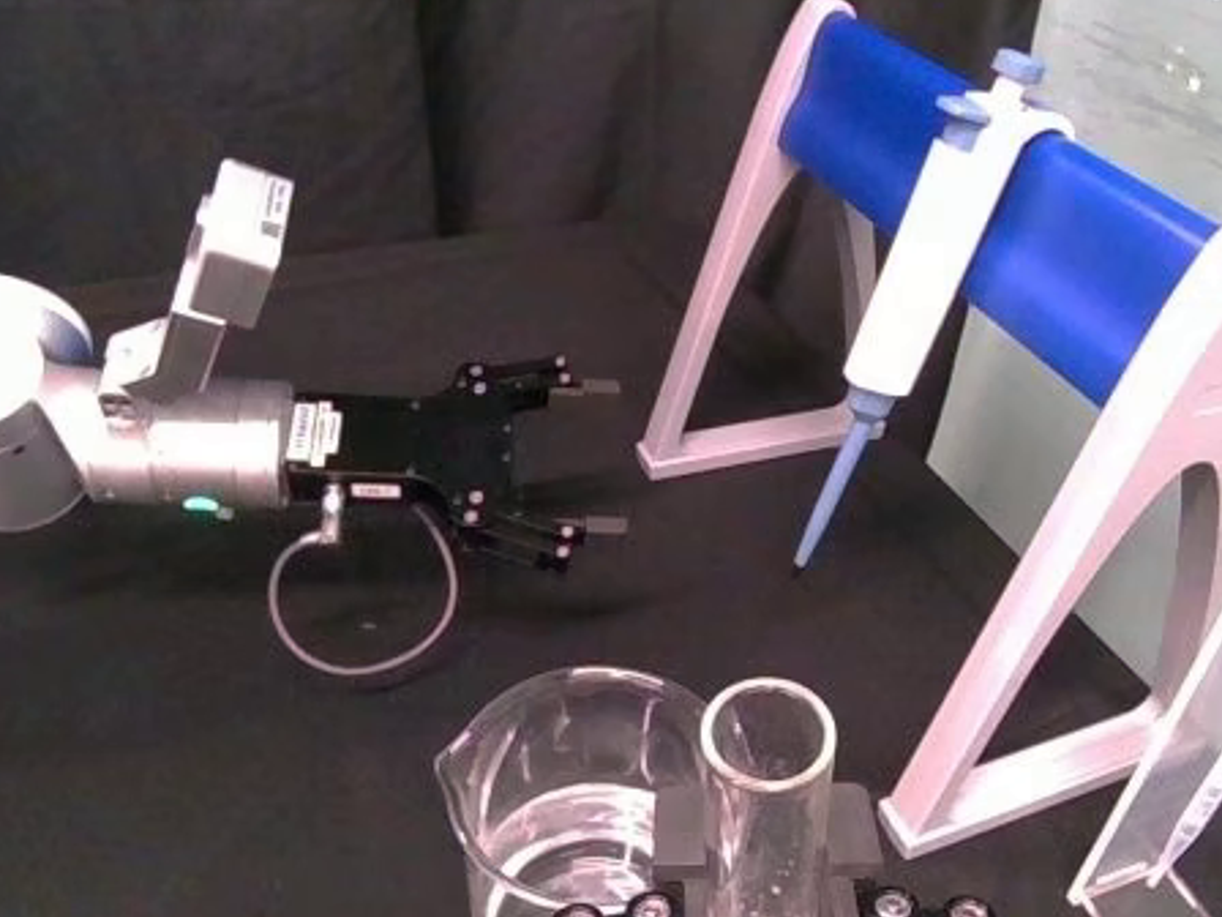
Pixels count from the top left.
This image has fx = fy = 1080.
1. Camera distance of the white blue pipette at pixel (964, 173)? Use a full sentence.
Seen from the camera, the white blue pipette at pixel (964, 173) lies at a depth of 39.7 centimetres.
